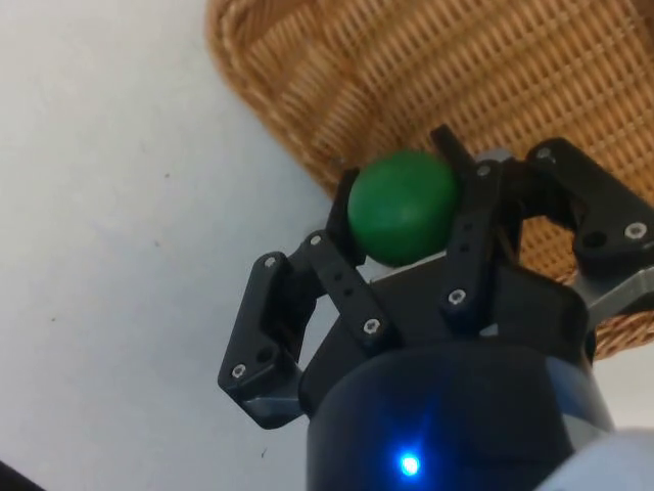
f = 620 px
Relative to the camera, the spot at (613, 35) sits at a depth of 299 millimetres.
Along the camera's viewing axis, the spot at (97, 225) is 401 millimetres out.
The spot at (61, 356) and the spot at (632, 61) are 433 millimetres apart.
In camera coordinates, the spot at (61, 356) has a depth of 485 millimetres.
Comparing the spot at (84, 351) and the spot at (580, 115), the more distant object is the spot at (84, 351).
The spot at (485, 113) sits 325 millimetres from the camera.
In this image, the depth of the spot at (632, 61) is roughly 306 millimetres.
